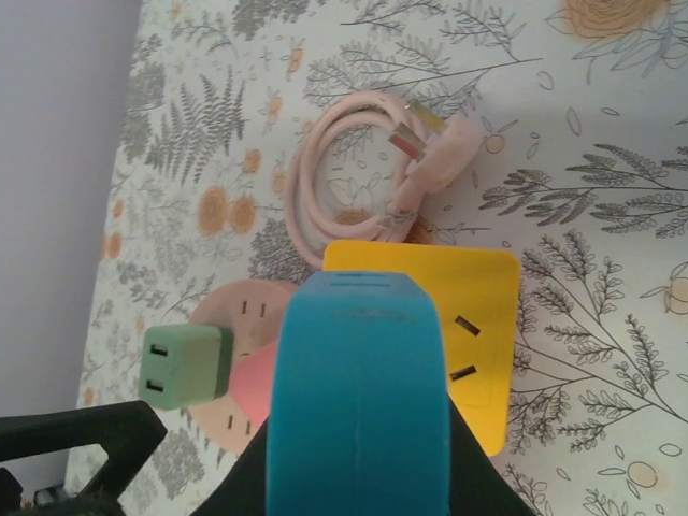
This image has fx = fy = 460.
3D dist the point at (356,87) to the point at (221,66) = 15.8 cm
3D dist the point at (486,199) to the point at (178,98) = 32.1 cm
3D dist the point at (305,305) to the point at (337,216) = 21.7 cm
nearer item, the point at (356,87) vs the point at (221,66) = the point at (356,87)
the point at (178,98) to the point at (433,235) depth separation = 18.4 cm
